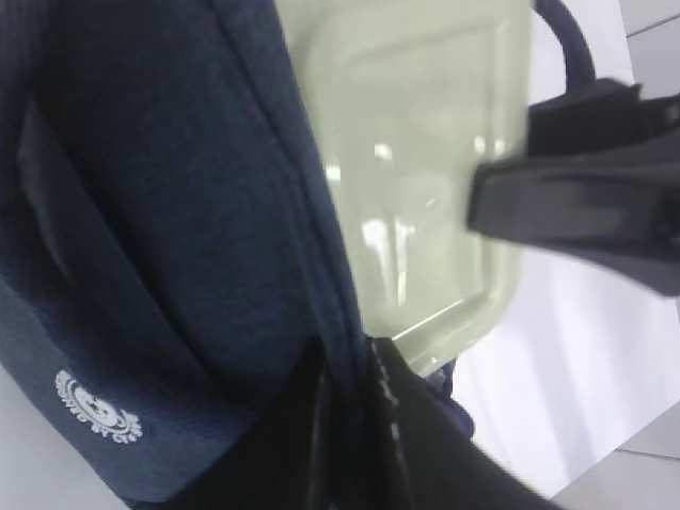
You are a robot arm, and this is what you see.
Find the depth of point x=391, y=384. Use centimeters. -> 9
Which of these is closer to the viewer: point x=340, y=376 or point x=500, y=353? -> point x=340, y=376
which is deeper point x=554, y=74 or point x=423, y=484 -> point x=554, y=74
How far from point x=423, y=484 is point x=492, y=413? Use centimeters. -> 31
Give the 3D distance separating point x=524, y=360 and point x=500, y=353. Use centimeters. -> 3
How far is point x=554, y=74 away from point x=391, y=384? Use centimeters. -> 39
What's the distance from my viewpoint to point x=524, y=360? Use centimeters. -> 37
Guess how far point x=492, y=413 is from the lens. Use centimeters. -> 35
